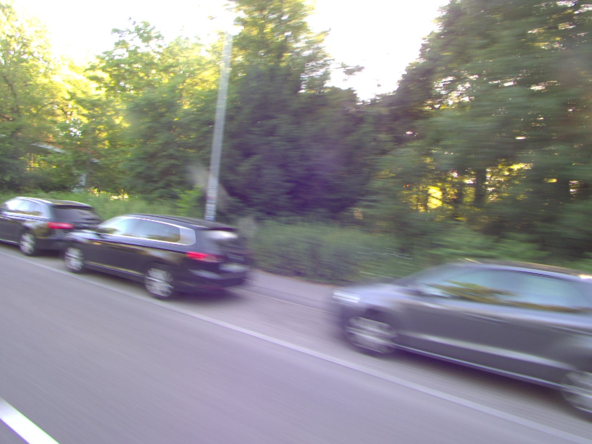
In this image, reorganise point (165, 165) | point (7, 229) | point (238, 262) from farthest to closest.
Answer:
point (165, 165) → point (7, 229) → point (238, 262)

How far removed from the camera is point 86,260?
25.5 feet

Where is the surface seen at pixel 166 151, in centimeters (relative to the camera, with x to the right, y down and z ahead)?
(-581, -302, 1660)

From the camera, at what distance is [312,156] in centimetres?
1144

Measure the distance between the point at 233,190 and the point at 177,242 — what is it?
778 centimetres

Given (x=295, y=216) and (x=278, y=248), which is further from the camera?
(x=295, y=216)

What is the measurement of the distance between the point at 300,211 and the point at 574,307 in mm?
9244

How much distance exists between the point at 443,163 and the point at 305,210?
510 cm

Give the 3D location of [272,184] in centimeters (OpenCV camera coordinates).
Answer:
(-77, -113, 1181)

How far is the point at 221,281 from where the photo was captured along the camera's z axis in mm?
6463

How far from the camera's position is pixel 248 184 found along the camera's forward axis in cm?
1300

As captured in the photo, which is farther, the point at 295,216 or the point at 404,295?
the point at 295,216

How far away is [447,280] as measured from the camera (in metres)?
4.71

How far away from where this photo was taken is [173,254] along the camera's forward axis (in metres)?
6.51

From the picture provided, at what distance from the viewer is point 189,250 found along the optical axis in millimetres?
6455

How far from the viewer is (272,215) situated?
1374cm

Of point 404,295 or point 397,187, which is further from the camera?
point 397,187

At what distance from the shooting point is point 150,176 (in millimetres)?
16844

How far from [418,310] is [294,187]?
881 centimetres

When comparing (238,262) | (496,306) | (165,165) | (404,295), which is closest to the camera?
(496,306)

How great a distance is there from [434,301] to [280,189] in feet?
25.9

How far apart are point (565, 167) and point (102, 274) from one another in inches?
447

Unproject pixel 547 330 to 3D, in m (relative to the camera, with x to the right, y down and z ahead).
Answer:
(2.71, 1.12, 3.99)
